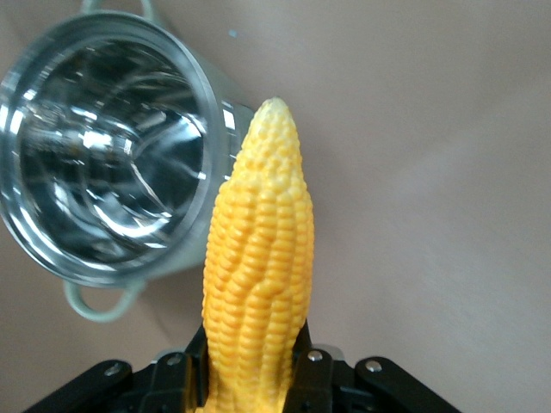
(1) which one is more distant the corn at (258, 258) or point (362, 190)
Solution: point (362, 190)
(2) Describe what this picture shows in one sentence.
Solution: A black gripper holds an ear of yellow corn next to a pot with a shiny metal interior on a plain beige-grey surface.
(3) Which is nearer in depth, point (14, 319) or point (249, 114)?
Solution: point (249, 114)
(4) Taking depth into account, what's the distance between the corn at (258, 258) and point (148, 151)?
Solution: around 0.301 metres
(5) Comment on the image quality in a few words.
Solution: Slightly soft, with bright reflections
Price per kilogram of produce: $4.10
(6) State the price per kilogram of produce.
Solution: The produce costs $4.10 per kilogram.
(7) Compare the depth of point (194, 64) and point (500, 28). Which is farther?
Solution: point (500, 28)
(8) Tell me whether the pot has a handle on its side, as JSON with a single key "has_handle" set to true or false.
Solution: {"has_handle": true}
